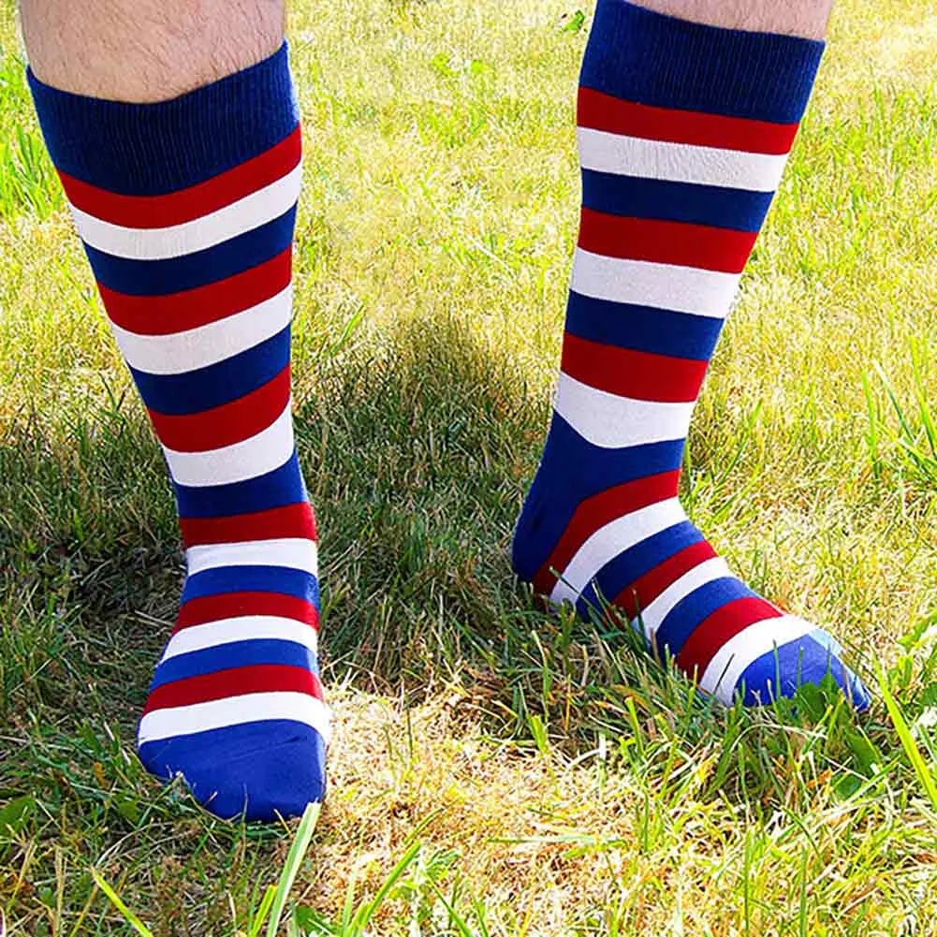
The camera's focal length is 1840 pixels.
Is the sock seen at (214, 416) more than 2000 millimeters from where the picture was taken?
No.
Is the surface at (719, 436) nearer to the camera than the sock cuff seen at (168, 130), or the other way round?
The sock cuff seen at (168, 130).
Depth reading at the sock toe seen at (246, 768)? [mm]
942 millimeters.
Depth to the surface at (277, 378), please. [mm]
1026 millimeters.
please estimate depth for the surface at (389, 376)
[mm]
1361 millimeters.
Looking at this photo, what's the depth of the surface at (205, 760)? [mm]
949 millimeters.
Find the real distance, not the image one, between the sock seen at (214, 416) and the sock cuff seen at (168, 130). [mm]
165 millimeters.
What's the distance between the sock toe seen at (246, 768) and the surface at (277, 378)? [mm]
221 millimeters.
